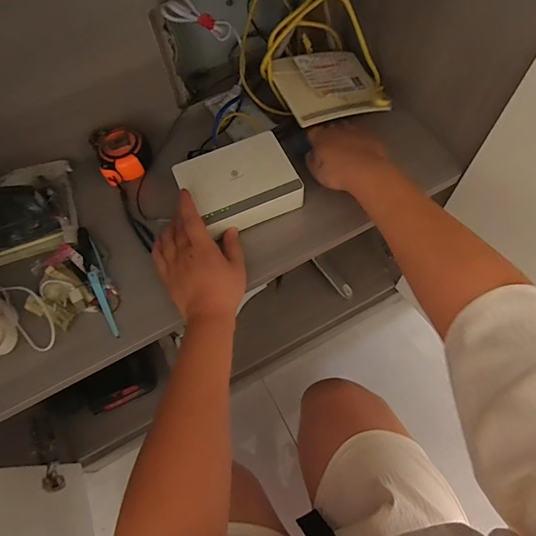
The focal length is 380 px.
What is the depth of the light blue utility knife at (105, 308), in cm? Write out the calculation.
Opposite edges: (89, 271), (119, 337)
Physical span parallel to the image plane ≈ 8.5 cm
Apparent span = √((119 - 89)² + (337 - 271)²) = 72 px
Distance = focal length × physical span / apparent span = 380 × 8.5 / 72 = 44.9 cm
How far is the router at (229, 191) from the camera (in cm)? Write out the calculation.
Opposite edges: (194, 203), (293, 166)
Physical span parallel to the image plane ≈ 13.4 cm
Apparent span = √((293 - 194)² + (203 - 166)²) = 106 px
Distance = focal length × physical span / apparent span = 380 × 13.4 / 106 = 48.0 cm
